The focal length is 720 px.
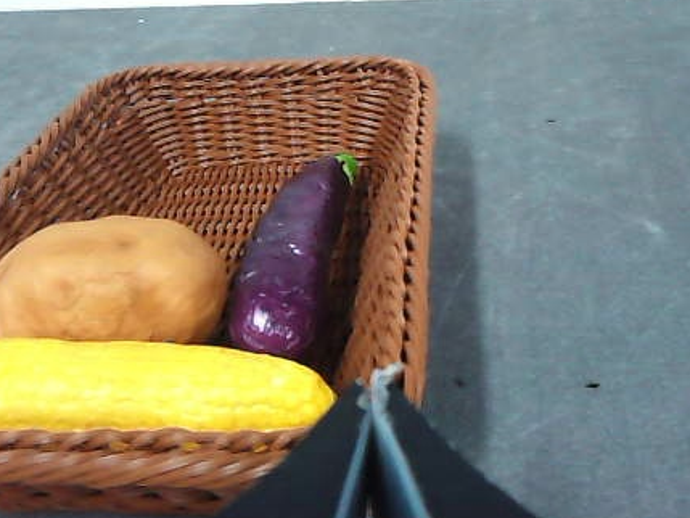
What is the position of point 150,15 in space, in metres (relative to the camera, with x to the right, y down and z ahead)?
(-0.190, -0.239, 0.723)

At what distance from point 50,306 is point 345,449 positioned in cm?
18.9

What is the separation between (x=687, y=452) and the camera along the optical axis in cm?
25.2

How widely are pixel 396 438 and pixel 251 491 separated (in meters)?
0.024

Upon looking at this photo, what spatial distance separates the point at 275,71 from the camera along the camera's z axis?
1.350ft

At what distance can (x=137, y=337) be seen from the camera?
10.16 inches

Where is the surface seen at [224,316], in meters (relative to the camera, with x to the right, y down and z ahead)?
(-0.046, 0.022, 0.277)

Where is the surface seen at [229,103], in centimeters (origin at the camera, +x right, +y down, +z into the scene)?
(-6.6, -8.9, 42.1)

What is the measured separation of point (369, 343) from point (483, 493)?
0.161 meters

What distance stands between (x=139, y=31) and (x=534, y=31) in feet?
1.176

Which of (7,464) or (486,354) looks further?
(486,354)

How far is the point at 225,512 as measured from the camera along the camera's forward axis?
84 millimetres

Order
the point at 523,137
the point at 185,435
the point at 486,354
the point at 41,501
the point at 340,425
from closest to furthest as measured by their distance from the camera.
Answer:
1. the point at 340,425
2. the point at 185,435
3. the point at 41,501
4. the point at 486,354
5. the point at 523,137

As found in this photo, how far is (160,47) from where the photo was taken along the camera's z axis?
64.3cm

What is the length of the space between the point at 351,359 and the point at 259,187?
0.545ft

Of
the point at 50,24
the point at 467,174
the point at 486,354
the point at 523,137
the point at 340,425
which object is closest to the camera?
the point at 340,425

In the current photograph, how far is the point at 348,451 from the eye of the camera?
0.099 m

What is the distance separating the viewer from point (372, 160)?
1.344 ft

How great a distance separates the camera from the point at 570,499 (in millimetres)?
242

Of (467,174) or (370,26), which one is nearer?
(467,174)

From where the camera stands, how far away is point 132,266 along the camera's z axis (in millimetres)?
258

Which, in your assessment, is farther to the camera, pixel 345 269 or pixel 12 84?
pixel 12 84

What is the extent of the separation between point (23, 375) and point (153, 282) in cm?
5.0
